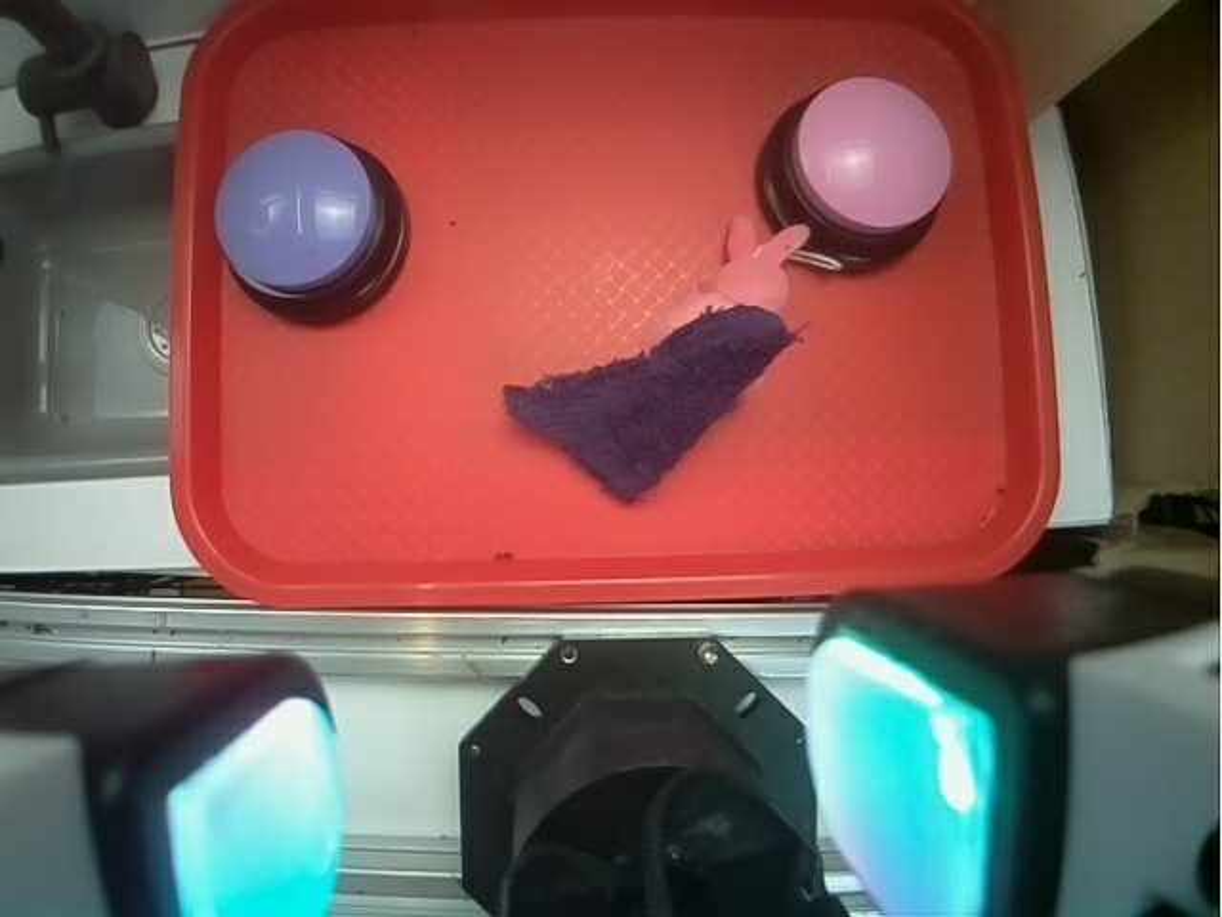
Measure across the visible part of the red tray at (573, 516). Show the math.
Actual span ≈ 41.9 cm
Edges: (174, 303), (1047, 303)
Span in the image = 1047 − 174 = 873 px
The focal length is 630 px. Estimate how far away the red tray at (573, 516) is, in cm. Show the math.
Depth = focal length × actual span ÷ span in the image = 630 × 41.9 ÷ 873 = 30.2 cm
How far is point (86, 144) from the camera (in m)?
0.307
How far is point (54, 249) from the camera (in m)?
0.307
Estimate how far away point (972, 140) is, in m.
0.308
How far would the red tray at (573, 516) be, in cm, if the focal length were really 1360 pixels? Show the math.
Depth = focal length × actual span ÷ span in the image = 1360 × 41.9 ÷ 873 = 65.3 cm
